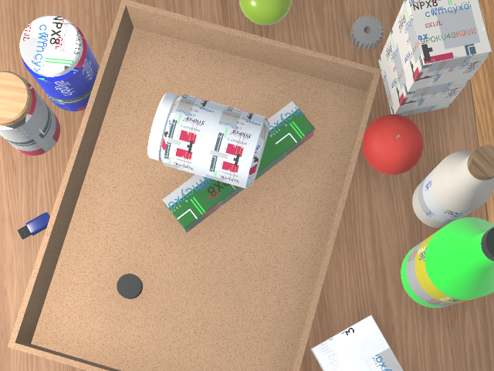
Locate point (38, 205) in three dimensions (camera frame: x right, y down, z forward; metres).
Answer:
(-0.241, 0.023, 1.085)

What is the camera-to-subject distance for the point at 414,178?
108.9cm

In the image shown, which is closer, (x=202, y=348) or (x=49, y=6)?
(x=202, y=348)

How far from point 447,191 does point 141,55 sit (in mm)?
405

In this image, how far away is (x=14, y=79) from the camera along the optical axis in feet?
3.134

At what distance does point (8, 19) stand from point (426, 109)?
50.9 centimetres

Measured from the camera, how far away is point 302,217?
1.078m

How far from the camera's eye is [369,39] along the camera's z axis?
1.098 m

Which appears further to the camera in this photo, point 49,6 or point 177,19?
point 49,6

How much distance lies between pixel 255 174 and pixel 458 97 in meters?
0.280

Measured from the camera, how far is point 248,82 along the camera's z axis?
110.7 cm

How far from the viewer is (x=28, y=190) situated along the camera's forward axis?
1088 mm

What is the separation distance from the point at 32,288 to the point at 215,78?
0.324m

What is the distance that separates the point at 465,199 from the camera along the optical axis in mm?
925

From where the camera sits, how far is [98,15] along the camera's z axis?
44.34 inches

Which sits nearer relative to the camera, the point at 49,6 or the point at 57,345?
the point at 57,345

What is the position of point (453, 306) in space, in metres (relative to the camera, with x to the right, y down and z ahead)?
(0.234, 0.137, 1.062)
